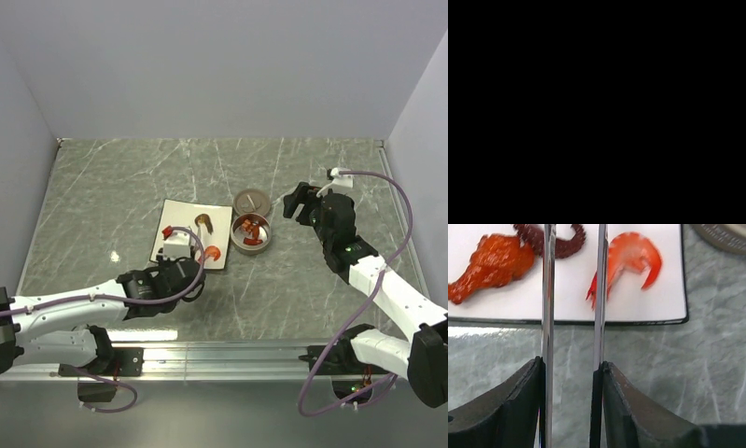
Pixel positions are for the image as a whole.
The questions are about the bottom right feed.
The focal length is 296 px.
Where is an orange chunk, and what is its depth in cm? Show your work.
Pixel: (491, 264)
Endpoints: (477, 247), (495, 287)
Span in pixels = sqrt((495 - 477)**2 + (287 - 247)**2) = 44 px
Actual span ~ 3.1 cm
Distance from the camera = focal length * actual span / span in pixels = 296 * 3.1 / 44 = 20.9 cm
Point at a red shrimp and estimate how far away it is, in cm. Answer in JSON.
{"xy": [626, 259], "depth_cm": 23.5}
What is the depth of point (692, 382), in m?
0.251
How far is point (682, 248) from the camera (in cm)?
24.4
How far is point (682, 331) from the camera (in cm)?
25.5
